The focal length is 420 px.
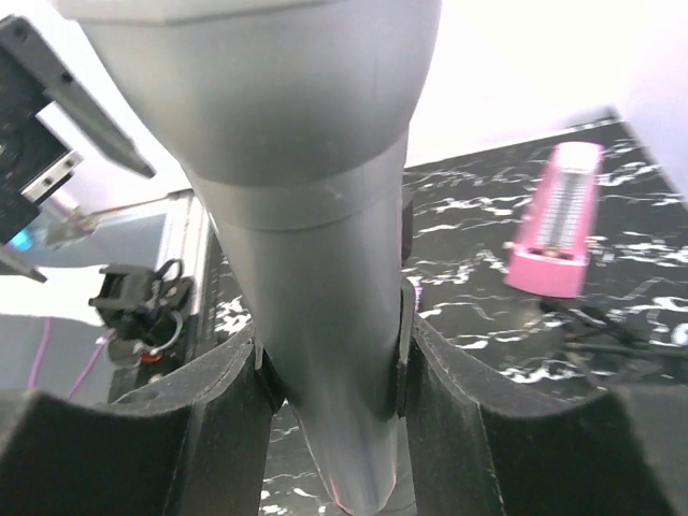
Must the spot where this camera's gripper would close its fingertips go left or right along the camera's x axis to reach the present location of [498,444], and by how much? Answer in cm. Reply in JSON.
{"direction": "right", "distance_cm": 2.2}

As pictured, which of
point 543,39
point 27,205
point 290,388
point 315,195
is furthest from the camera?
point 543,39

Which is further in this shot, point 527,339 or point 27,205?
point 527,339

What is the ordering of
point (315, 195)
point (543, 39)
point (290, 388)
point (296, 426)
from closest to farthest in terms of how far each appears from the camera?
1. point (315, 195)
2. point (290, 388)
3. point (296, 426)
4. point (543, 39)

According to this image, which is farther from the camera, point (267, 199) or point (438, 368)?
point (438, 368)

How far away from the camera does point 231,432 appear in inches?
3.26

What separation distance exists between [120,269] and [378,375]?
530 mm

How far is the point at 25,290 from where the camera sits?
1.661 feet

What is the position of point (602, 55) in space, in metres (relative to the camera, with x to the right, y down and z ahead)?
(0.409, -0.328, 0.660)

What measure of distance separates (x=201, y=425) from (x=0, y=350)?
84.8 cm

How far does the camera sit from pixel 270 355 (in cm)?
10.8

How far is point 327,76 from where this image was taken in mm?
48

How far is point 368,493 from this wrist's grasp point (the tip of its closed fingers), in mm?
69

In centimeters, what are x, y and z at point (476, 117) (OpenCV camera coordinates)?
(23.2, -25.4, 73.6)

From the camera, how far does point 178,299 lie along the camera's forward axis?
26.35 inches

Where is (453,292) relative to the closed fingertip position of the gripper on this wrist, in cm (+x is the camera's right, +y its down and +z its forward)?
(15.3, 2.3, 44.0)

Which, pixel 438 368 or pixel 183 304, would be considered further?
pixel 183 304

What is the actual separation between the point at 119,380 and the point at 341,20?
69.2cm

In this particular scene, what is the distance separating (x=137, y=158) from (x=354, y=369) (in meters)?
0.248

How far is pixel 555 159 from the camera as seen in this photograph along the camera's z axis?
0.444m

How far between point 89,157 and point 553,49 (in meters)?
0.792

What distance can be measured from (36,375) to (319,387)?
29.25 inches

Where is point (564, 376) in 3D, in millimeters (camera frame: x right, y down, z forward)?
(262, 136, 498)

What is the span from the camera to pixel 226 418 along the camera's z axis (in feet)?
0.260

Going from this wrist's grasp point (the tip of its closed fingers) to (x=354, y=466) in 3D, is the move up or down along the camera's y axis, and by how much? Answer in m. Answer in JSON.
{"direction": "down", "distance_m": 0.048}

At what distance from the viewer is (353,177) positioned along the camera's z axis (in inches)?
2.42

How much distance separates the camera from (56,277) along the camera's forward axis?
0.519m
